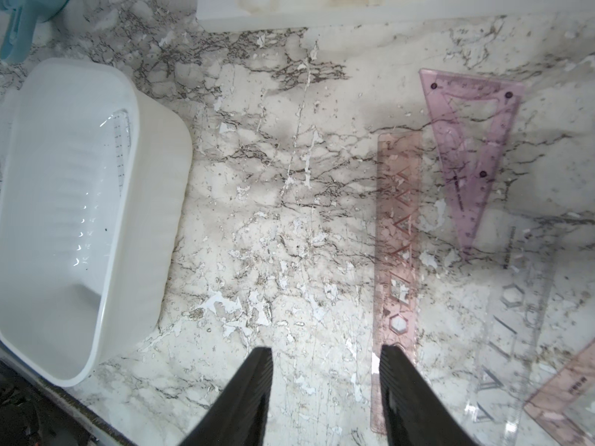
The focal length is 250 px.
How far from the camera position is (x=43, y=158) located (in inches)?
10.70

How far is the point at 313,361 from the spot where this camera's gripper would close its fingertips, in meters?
0.122

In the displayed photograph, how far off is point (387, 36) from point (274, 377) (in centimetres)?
27.2

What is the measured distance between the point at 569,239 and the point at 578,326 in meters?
0.049

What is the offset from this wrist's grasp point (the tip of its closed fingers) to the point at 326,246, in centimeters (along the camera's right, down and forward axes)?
(1.5, -3.3, 10.6)

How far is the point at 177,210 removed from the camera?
0.823 feet

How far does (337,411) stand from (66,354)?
24.9 centimetres

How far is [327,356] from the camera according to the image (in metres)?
0.199

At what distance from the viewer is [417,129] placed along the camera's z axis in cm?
17.5

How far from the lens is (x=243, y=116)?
0.234m

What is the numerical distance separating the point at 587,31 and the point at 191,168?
311 mm

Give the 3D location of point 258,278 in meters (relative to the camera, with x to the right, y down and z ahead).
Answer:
(-0.034, 0.046, 0.225)

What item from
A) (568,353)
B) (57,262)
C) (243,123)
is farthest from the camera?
(57,262)

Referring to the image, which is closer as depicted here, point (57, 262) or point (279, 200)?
point (279, 200)

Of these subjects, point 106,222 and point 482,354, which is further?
point 106,222

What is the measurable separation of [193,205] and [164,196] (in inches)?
1.16

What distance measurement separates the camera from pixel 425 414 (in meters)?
0.060

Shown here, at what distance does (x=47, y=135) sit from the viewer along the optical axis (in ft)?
0.888

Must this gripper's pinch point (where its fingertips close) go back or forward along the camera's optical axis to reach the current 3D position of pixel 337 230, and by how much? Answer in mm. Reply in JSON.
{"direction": "forward", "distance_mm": 102}

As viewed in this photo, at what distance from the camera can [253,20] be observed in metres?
0.219

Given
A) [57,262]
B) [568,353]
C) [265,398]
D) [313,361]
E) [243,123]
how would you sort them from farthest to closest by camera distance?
[57,262] → [243,123] → [313,361] → [568,353] → [265,398]

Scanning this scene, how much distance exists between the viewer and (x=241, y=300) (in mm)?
232

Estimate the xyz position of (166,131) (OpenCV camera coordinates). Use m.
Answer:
(-0.109, -0.072, 0.220)

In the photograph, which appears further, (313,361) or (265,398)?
(313,361)

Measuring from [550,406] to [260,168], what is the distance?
25.6cm

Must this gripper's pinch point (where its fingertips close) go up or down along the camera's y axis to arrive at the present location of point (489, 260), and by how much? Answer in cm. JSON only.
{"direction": "up", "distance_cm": 2.7}

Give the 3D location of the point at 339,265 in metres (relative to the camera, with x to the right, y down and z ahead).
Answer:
(0.034, 0.031, 0.196)
